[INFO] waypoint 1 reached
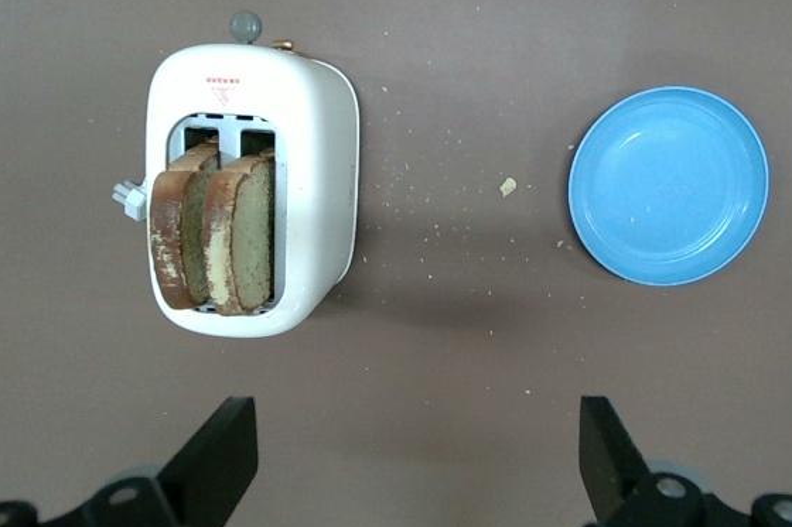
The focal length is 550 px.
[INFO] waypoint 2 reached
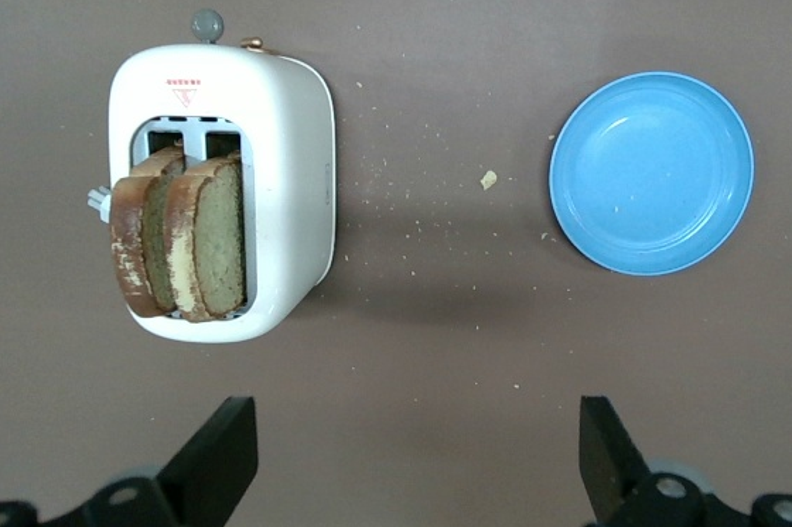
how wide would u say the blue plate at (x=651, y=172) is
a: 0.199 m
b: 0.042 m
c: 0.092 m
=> a
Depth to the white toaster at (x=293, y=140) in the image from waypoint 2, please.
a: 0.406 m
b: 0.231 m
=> a
